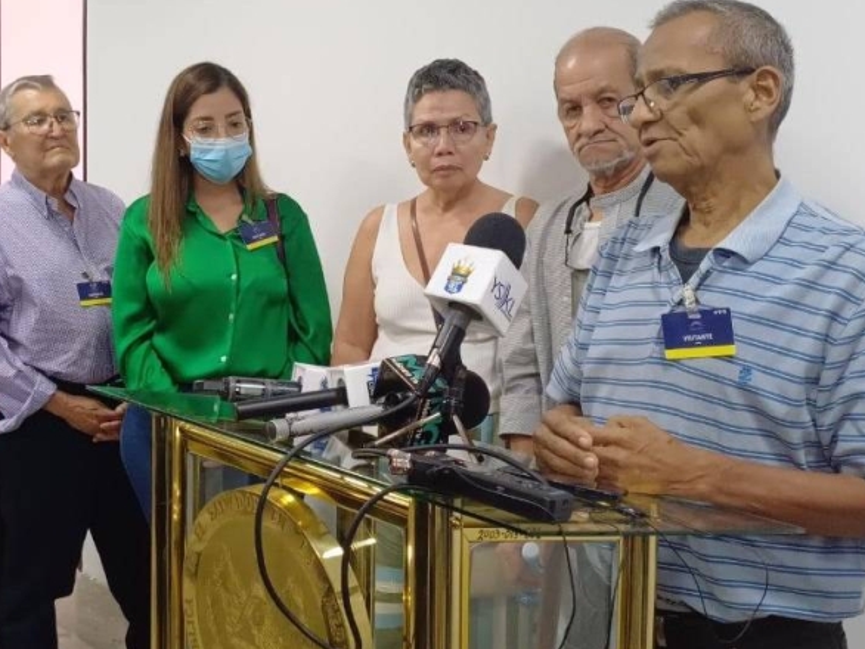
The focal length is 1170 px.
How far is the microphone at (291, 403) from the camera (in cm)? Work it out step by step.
Opposite edges: (236, 412), (346, 397)
Real size across the line of sight ≈ 13.2 cm
Apparent size = sqrt((346 - 236)^2 + (412 - 397)^2) = 111 px
Depth = focal length * real size / apparent size = 1170 * 13.2 / 111 = 139.1 cm
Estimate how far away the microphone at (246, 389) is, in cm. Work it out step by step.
Opposite edges: (193, 392), (296, 383)
Real size across the line of sight ≈ 13.9 cm
Apparent size = sqrt((296 - 193)^2 + (392 - 383)^2) = 103 px
Depth = focal length * real size / apparent size = 1170 * 13.9 / 103 = 157.9 cm
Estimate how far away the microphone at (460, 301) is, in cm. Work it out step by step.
Opposite edges: (511, 216), (422, 393)
Real size across the line of sight ≈ 22.4 cm
Apparent size = sqrt((511 - 422)^2 + (393 - 216)^2) = 198 px
Depth = focal length * real size / apparent size = 1170 * 22.4 / 198 = 132.4 cm
